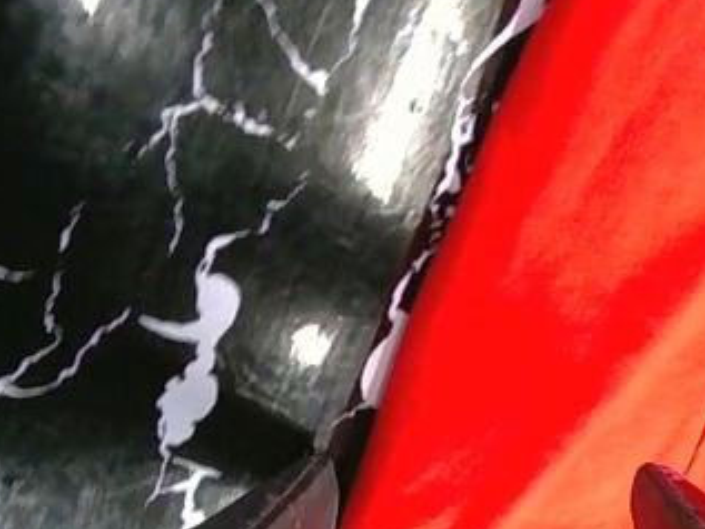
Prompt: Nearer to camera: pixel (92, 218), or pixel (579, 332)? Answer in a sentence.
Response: Pixel (92, 218) is in front.

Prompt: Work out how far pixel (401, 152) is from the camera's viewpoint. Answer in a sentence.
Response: I'd estimate 12.8 centimetres.

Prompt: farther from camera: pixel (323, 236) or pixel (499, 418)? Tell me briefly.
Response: Pixel (499, 418).

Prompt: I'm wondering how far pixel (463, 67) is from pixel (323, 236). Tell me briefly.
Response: Around 3.1 centimetres.

